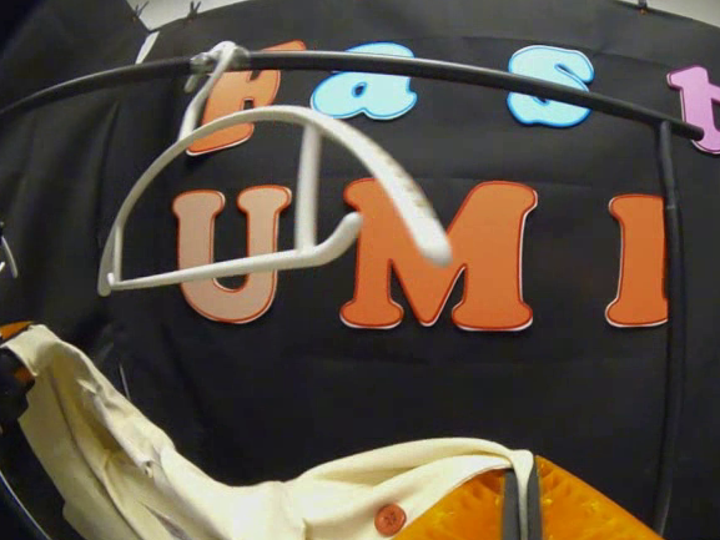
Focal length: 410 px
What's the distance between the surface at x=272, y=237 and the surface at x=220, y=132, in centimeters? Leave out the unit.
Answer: 34.3
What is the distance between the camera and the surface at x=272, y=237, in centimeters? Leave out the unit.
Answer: 82.8
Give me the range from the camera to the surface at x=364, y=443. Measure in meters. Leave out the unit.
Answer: 0.779
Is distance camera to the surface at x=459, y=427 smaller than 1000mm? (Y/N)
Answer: Y.
